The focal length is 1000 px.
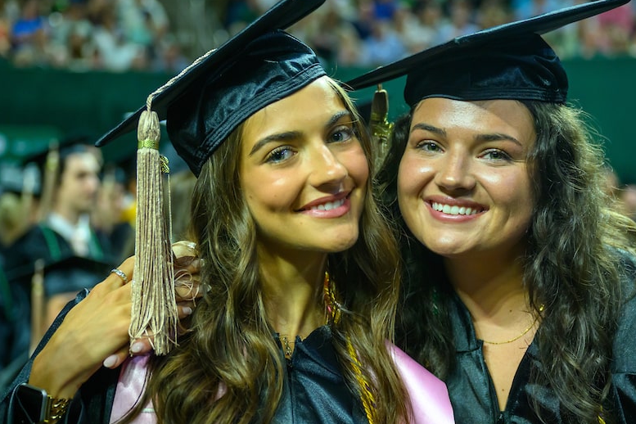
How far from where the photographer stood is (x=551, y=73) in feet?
7.51

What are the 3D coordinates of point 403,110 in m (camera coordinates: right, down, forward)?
(0.22, -0.26, 2.52)

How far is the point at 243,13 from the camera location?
14.1m

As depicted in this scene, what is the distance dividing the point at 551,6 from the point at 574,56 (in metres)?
2.17

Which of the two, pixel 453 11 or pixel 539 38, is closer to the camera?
pixel 539 38

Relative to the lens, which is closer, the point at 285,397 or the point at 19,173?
the point at 285,397

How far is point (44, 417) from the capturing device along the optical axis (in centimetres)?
188

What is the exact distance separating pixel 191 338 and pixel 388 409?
16.7 inches

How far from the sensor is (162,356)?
1.99 m

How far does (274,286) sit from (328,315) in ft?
0.46

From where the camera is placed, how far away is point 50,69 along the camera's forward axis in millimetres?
10208

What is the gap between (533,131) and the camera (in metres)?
2.26

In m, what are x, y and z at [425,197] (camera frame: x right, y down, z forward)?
(0.24, -0.03, 2.22)

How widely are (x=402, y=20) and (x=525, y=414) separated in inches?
449

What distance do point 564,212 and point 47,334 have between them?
1.17m

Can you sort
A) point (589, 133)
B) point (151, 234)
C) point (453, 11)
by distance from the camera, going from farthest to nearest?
1. point (453, 11)
2. point (589, 133)
3. point (151, 234)

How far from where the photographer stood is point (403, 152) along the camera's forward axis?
2360mm

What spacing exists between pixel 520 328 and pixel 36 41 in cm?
1020

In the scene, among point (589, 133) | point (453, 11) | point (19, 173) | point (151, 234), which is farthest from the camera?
point (453, 11)

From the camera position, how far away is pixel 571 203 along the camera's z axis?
229cm

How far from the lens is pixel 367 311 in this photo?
2.18 metres

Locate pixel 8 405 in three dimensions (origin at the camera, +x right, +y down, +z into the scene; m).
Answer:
(-0.57, 0.36, 1.87)
